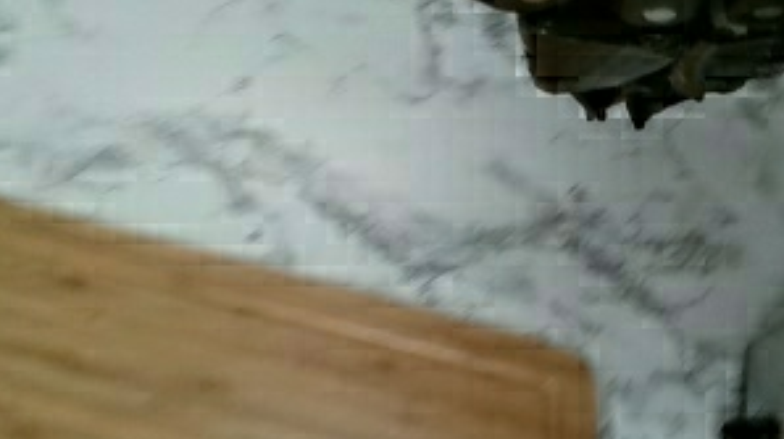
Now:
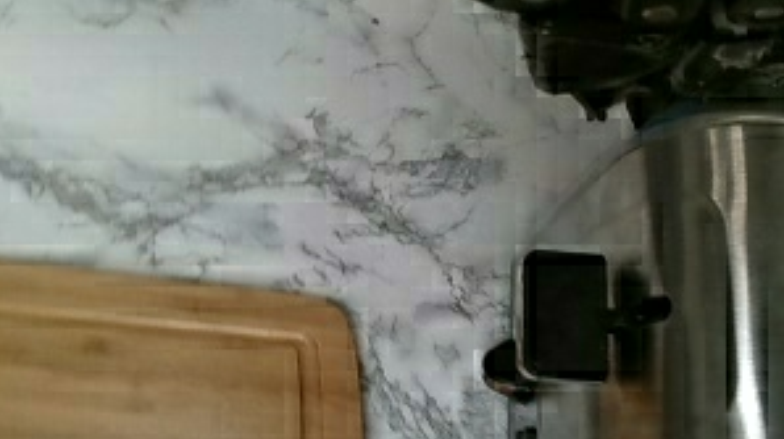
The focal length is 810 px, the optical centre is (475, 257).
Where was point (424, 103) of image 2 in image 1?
[673, 190]
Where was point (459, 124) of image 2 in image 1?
[703, 212]
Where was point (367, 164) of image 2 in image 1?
[615, 239]
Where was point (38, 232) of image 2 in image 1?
[341, 265]
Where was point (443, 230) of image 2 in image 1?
[679, 306]
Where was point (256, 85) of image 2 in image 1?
[528, 161]
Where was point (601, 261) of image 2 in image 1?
out of view
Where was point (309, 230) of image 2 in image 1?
[559, 291]
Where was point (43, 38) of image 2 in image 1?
[362, 107]
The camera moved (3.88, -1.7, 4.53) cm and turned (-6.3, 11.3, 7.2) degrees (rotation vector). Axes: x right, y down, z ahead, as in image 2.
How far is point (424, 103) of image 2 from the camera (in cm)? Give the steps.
Same point in image 1: (673, 190)
Lens distortion: small
Without the rotation = (673, 190) rotated by (6.3, -11.3, -7.2) degrees = (496, 88)
Parallax in x = 496 - 424 = 72 px
Pixels from centre = 496 - 475 = 21 px
Depth = (focal length × move right - pixels from centre × move ahead) / parallax = (810 × 3.88 - 21 × 4.53) / 72 = (3142.8 - 95.13) / 72 = 3047.67 / 72 = 42.3 cm
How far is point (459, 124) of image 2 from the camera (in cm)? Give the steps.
Same point in image 1: (703, 212)
Lens distortion: small
Without the rotation = (703, 212) rotated by (6.3, -11.3, -7.2) degrees = (527, 107)
Parallax in x = 527 - 459 = 68 px
Pixels from centre = 527 - 475 = 52 px
Depth = (focal length × move right - pixels from centre × move ahead) / parallax = (810 × 3.88 - 52 × 4.53) / 68 = (3142.8 - 235.56) / 68 = 2907.24 / 68 = 42.8 cm
